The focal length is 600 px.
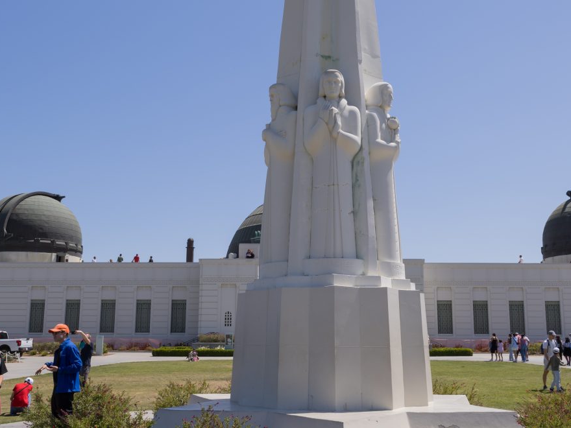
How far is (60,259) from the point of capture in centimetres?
5160

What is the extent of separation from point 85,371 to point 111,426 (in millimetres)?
5803

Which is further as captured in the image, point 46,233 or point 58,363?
point 46,233

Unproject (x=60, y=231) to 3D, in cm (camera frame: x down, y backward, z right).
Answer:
(154, -5195, -1937)

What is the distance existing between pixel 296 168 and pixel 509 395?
10.2 metres

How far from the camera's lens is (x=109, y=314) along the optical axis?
4672 cm

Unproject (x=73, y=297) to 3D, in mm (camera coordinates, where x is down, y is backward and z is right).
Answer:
(6551, -46974, -16512)

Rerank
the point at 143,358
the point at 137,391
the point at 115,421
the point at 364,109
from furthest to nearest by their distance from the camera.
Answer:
the point at 143,358 > the point at 137,391 > the point at 364,109 > the point at 115,421

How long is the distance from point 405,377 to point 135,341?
38.5m

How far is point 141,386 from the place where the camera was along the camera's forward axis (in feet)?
61.5

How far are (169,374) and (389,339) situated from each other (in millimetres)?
16408

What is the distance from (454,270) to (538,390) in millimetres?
30010

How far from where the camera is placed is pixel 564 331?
45.2 meters

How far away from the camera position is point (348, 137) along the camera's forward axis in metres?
9.28

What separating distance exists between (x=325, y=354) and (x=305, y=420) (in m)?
1.02

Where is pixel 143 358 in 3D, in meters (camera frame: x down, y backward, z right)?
(8.30, -34.55, -8.15)

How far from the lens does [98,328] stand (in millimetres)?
46203

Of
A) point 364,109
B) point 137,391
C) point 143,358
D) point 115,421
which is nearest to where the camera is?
point 115,421

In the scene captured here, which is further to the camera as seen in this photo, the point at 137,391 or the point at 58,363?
the point at 137,391

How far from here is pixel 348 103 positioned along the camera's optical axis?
9.65 meters

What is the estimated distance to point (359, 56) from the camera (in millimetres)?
9833

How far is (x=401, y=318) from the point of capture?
901 cm

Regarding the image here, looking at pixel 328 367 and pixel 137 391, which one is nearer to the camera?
pixel 328 367
